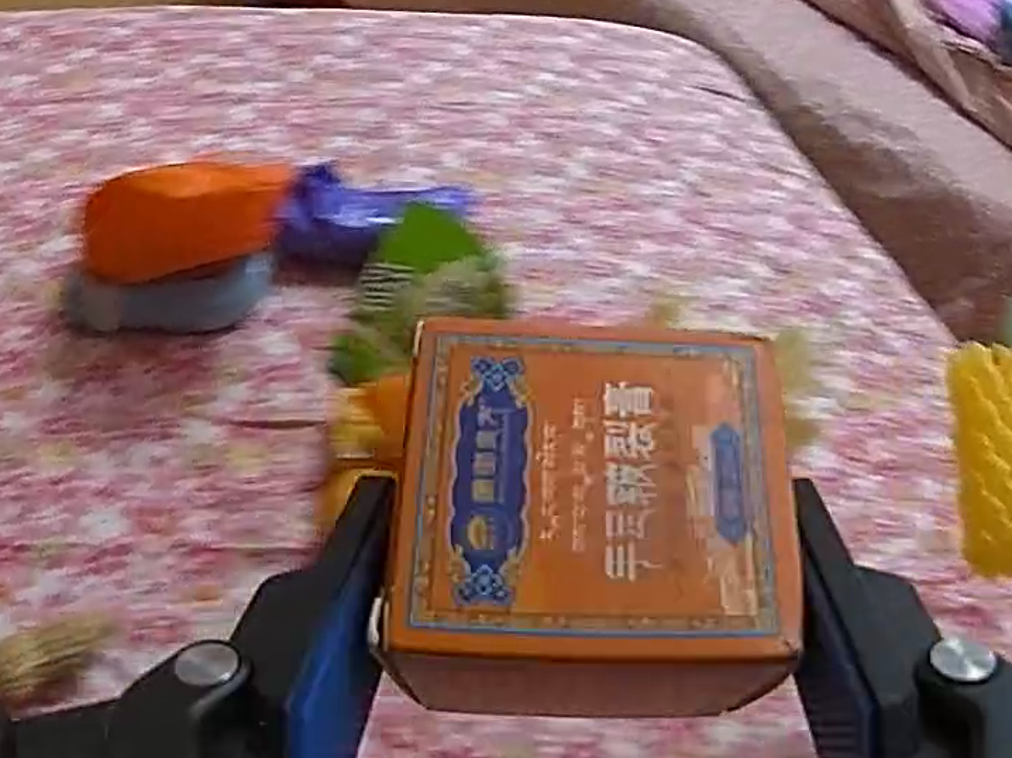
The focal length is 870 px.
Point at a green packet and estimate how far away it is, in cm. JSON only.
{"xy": [422, 279], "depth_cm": 28.0}
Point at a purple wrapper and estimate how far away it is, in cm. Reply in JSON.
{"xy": [360, 202], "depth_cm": 31.1}
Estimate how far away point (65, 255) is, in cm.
27.5
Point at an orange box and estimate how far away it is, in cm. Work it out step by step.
Location: (591, 514)
Edges: (394, 513), (794, 523)
Span in pixels = √((794 − 394)² + (523 − 513)²) = 400 px
Actual span ≈ 4.7 cm
Distance = focal length × actual span ÷ span in pixels = 870 × 4.7 ÷ 400 = 10.2 cm
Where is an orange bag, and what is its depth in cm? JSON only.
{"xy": [185, 216], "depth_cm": 23.1}
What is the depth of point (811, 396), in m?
0.335
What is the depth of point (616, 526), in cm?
9.7
